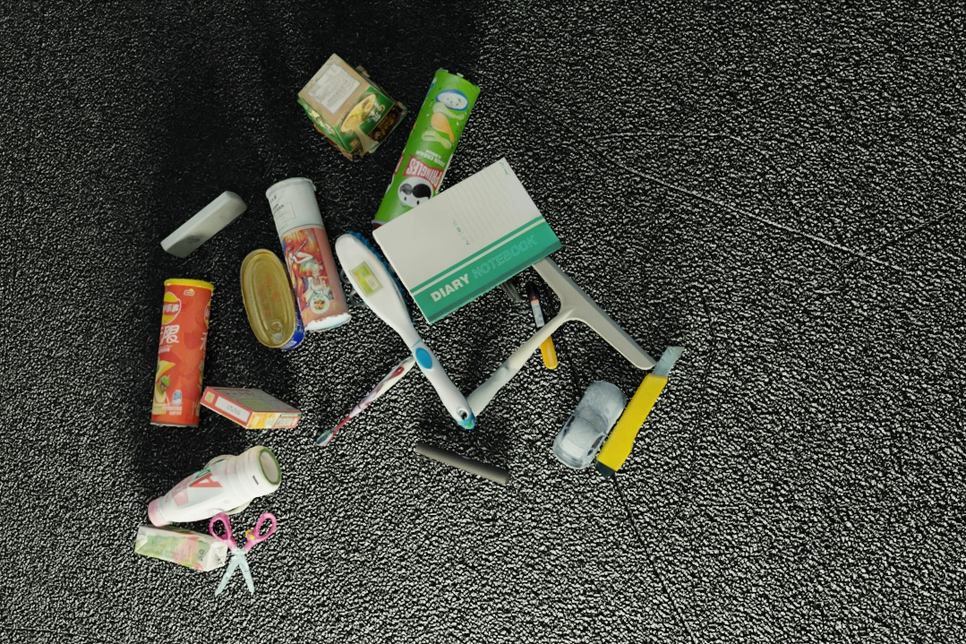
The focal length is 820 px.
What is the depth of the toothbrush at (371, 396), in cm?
115.5
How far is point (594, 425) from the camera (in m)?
1.04
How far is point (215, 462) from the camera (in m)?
1.19
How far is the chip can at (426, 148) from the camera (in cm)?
115.2
